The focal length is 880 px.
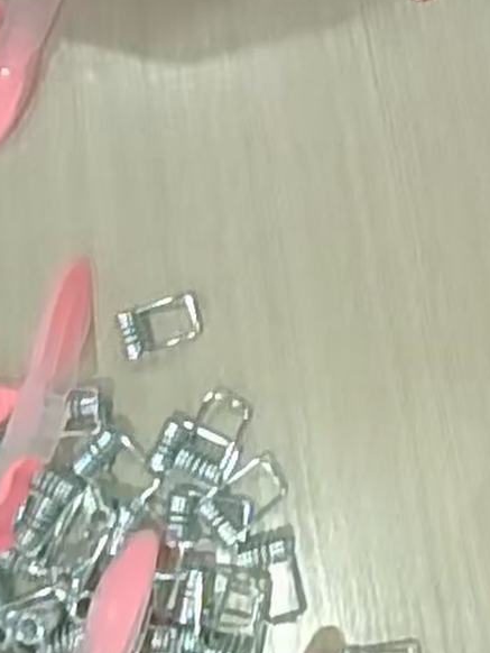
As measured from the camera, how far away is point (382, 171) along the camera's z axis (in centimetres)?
25.5

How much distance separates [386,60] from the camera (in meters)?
0.256

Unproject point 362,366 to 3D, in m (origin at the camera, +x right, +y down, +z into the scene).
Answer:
(0.034, 0.011, 0.254)

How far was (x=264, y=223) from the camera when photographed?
0.261 metres

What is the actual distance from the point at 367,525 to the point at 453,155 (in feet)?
0.351

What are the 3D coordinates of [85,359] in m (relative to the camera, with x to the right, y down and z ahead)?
(-0.045, 0.008, 0.270)

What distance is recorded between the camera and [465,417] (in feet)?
0.811

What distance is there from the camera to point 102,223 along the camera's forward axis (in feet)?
0.885

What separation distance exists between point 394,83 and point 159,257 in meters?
0.087

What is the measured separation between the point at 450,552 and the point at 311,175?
4.39 inches

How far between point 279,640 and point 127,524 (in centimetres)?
5.1

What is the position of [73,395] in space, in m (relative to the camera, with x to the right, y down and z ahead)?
(-0.047, 0.018, 0.264)

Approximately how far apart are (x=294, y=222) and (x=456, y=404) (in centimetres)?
7.0

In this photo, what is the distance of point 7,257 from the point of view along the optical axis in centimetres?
27.5

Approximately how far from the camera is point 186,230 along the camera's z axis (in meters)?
0.265

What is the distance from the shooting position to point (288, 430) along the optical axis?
0.259 metres

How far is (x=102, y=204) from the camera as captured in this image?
27.0cm

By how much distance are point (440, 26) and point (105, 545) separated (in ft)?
0.578
